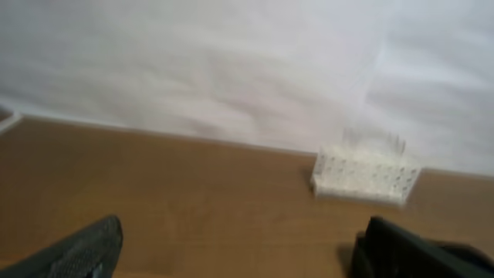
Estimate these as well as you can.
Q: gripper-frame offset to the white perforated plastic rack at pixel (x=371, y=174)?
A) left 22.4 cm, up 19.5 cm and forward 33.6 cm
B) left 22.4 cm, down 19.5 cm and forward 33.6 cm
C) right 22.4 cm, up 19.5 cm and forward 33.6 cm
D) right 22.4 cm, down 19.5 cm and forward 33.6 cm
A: D
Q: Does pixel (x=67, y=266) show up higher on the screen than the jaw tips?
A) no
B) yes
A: A
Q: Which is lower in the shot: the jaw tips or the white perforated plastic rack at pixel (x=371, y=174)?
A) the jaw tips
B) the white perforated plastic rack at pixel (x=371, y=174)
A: A
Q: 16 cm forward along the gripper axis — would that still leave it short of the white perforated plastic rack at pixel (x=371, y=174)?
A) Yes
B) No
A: A
